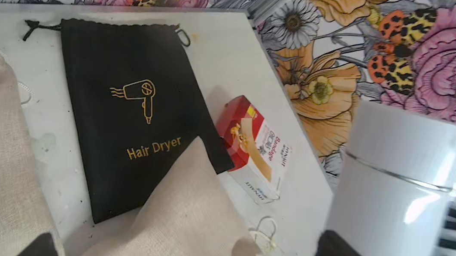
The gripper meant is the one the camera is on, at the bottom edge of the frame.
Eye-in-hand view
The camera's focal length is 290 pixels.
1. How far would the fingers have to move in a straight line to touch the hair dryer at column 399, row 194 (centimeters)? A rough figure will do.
Roughly 16 cm.
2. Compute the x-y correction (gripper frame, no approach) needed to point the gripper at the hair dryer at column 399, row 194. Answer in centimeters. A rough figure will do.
13 cm right and 5 cm down.
